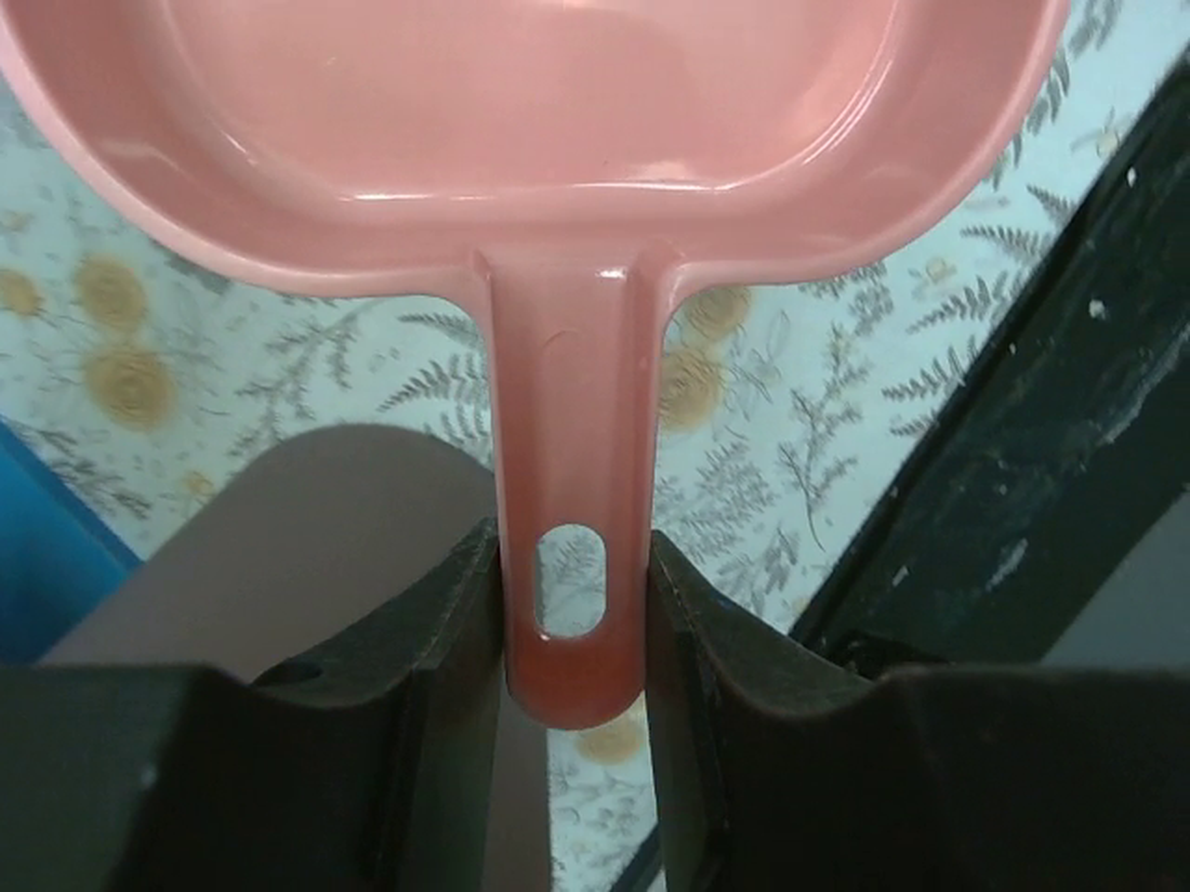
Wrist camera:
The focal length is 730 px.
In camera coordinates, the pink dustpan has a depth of 12 centimeters.
